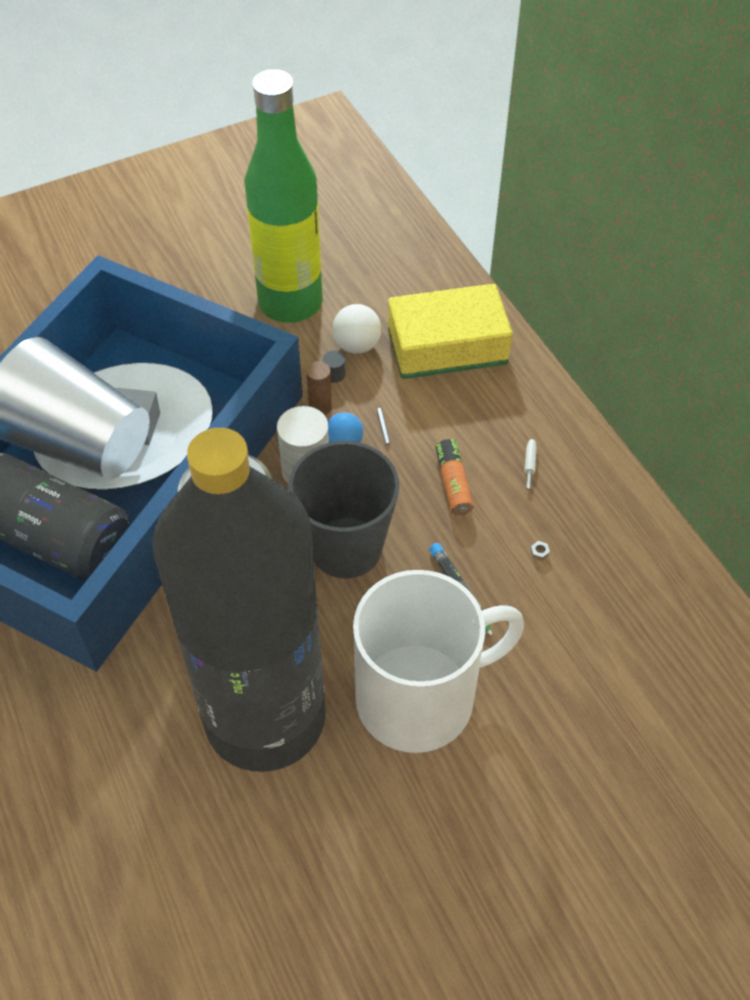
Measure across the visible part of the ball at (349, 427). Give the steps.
Physical size ≈ 2.8 cm
Edges: (328, 427), (362, 427)
Apparent size = 362 − 328 = 34 px
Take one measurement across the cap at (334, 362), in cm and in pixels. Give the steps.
Physical size ≈ 2.7 cm
Edges: (330, 351), (342, 379)
Apparent size = √((342 − 330)² + (379 − 351)²) = 30 px
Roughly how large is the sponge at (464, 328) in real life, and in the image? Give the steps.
Physical size ≈ 10.2 cm
Edges: (391, 339), (508, 322)
Apparent size = √((508 − 391)² + (339 − 322)²) = 118 px
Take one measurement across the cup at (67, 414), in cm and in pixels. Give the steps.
Physical size ≈ 7.4 cm
Edges: (51, 458), (85, 367)
Apparent size = √((85 − 51)² + (458 − 367)²) = 97 px
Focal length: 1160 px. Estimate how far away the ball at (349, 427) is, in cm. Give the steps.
Distance from the camera = focal length × physical size ÷ apparent size = 1160 × 2.8 ÷ 34 = 95.5 cm
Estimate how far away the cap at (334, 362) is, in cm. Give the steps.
Distance from the camera = focal length × physical size ÷ apparent size = 1160 × 2.7 ÷ 30 = 104.4 cm
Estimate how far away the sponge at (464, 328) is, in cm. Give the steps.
Distance from the camera = focal length × physical size ÷ apparent size = 1160 × 10.2 ÷ 118 = 100.3 cm
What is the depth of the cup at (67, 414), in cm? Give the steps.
Distance from the camera = focal length × physical size ÷ apparent size = 1160 × 7.4 ÷ 97 = 88.5 cm
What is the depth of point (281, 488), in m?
0.639
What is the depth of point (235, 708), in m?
0.725
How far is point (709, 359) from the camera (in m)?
1.224
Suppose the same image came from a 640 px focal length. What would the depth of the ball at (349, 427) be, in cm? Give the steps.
Distance from the camera = focal length × physical size ÷ apparent size = 640 × 2.8 ÷ 34 = 52.7 cm
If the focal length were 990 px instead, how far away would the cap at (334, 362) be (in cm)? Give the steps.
Distance from the camera = focal length × physical size ÷ apparent size = 990 × 2.7 ÷ 30 = 89.1 cm
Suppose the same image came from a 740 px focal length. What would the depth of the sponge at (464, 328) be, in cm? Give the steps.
Distance from the camera = focal length × physical size ÷ apparent size = 740 × 10.2 ÷ 118 = 64.0 cm
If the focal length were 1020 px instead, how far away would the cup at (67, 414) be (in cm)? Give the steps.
Distance from the camera = focal length × physical size ÷ apparent size = 1020 × 7.4 ÷ 97 = 77.8 cm
